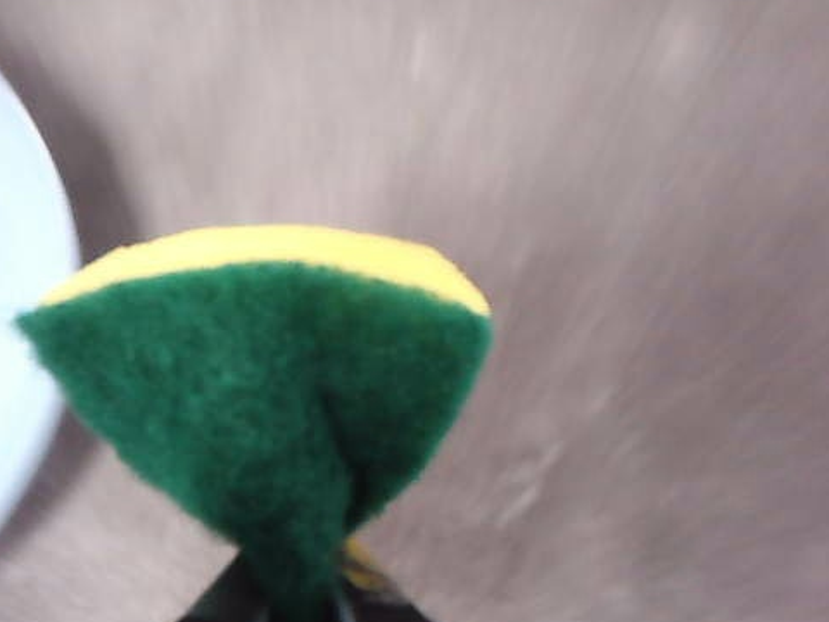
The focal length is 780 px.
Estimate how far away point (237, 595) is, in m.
0.103
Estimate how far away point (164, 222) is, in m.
0.223
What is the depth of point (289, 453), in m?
0.096
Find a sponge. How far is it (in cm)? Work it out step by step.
Location: (277, 374)
Edge pixels: (161, 238), (410, 480)
Apparent size = √((410 − 161)² + (480 − 238)²) = 347 px
Real size ≈ 4.5 cm
Depth = focal length × real size / apparent size = 780 × 4.5 / 347 = 10.1 cm
